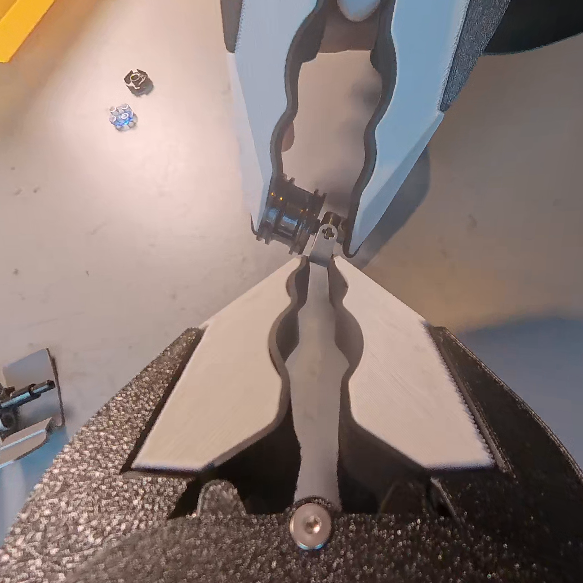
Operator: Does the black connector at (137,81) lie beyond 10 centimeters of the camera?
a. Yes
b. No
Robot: a
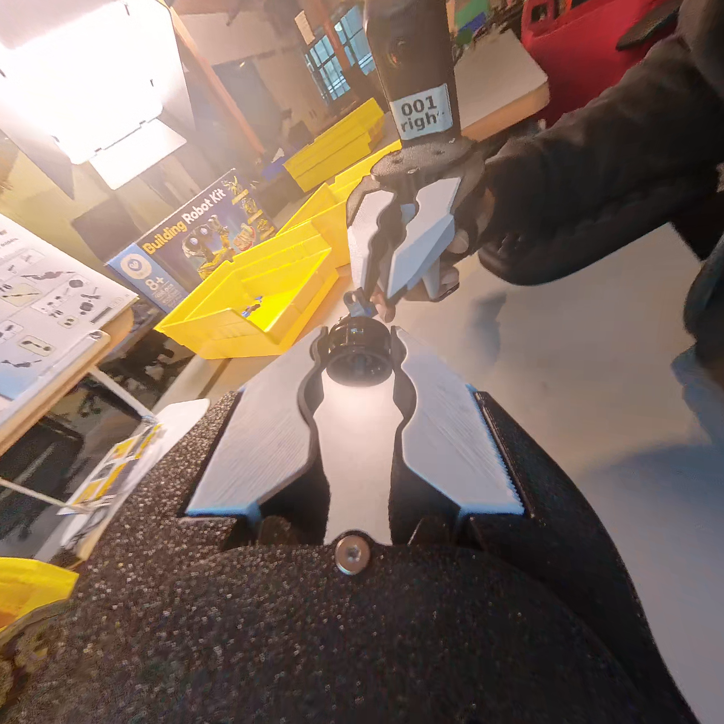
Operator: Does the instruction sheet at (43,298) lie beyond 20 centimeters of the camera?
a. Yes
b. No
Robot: a
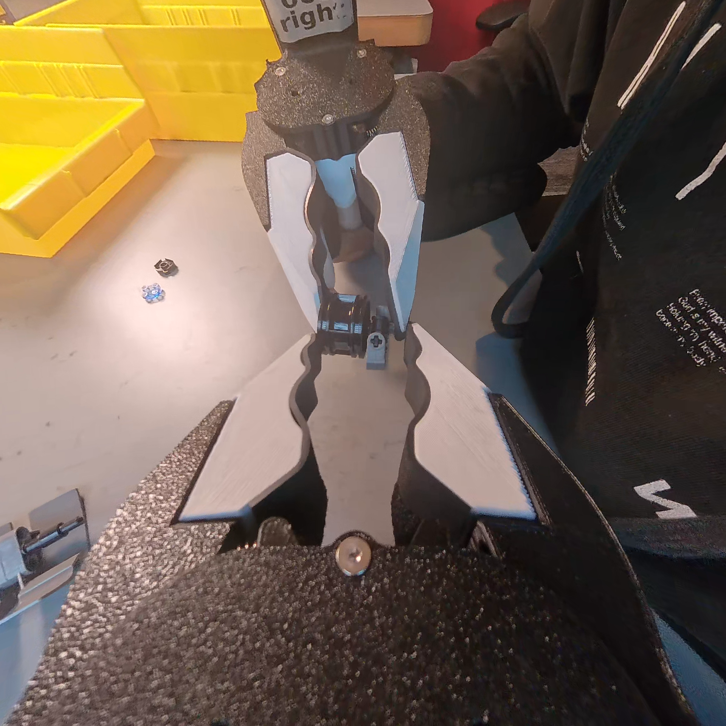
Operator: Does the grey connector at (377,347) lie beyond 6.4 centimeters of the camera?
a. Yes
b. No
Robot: a
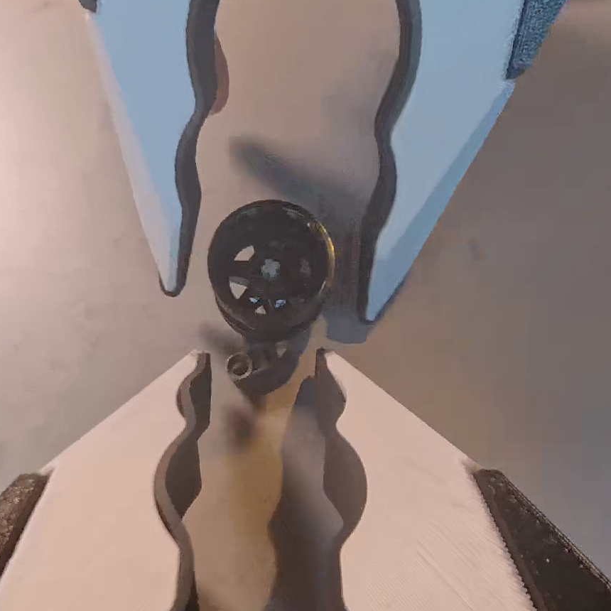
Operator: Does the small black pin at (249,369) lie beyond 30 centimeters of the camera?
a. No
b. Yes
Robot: a
